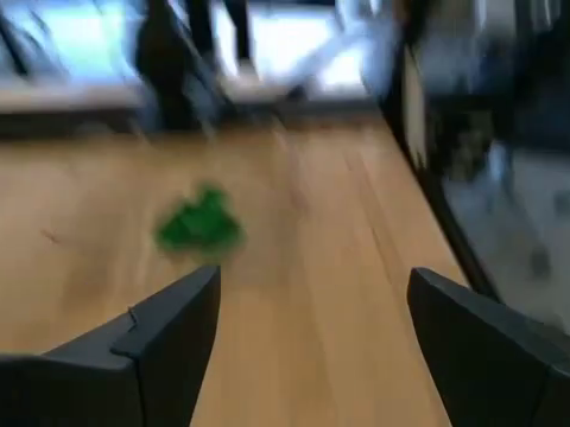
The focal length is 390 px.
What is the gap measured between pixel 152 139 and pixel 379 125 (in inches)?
15.97

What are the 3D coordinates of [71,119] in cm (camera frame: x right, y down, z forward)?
(-37.2, -16.5, 66.3)

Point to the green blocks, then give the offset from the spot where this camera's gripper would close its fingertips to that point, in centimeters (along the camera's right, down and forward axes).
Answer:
(201,222), offset (-11.5, -0.9, 37.6)

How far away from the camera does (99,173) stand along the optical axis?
591mm

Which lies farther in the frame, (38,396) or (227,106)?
(227,106)

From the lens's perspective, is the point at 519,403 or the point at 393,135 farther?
the point at 393,135

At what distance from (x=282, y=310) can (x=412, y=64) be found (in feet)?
1.384

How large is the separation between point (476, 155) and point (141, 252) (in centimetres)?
63.3

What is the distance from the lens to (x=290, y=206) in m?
0.559

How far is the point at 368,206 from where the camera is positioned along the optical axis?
1.862 feet

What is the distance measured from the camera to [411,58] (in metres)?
0.588

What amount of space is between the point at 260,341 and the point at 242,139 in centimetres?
36.5

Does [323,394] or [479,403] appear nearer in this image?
[479,403]

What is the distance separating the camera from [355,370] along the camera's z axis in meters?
0.401

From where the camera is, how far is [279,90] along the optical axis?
0.749 meters

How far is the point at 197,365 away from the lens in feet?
0.285

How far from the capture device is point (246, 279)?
0.472 m

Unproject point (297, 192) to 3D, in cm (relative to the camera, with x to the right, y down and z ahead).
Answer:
(1.8, -3.1, 57.9)
